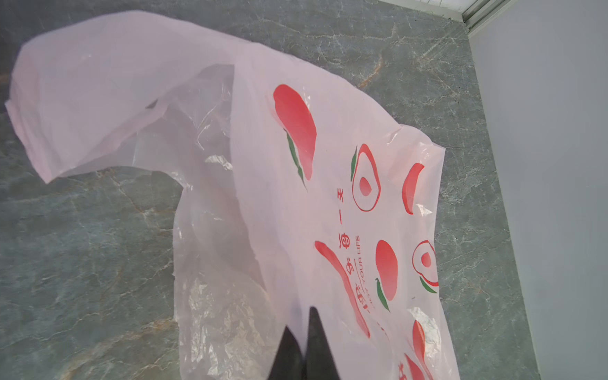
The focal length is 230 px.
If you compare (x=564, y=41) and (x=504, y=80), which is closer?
(x=564, y=41)

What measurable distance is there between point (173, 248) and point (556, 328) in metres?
0.563

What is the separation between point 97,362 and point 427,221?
40.3 cm

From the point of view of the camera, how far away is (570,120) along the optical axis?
0.360 m

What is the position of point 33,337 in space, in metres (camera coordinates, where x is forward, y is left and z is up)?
(0.191, 0.225, -0.115)

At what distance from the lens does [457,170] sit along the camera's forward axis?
1.261 feet

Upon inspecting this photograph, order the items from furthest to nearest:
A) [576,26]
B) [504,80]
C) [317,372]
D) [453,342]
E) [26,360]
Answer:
[504,80]
[576,26]
[453,342]
[26,360]
[317,372]

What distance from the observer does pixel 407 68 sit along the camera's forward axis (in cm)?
38.3

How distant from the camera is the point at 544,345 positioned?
1.241 ft

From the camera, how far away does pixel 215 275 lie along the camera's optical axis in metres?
0.240

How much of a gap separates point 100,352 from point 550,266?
596mm

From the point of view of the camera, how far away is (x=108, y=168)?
8.90 inches

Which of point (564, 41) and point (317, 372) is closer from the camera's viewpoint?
point (317, 372)

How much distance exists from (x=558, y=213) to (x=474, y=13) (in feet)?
1.282

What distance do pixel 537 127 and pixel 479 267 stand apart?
24.4 cm

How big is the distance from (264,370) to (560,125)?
535mm

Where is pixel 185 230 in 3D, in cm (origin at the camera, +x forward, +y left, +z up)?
(23.9, 12.3, -3.9)

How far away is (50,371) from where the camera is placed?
0.628ft

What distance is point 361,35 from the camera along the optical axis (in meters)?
0.361

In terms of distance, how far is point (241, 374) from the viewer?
0.228 metres

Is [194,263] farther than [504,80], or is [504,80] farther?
[504,80]

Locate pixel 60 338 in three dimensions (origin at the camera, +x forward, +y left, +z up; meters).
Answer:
(0.196, 0.208, -0.119)

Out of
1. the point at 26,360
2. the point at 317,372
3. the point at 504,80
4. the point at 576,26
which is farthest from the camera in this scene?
the point at 504,80
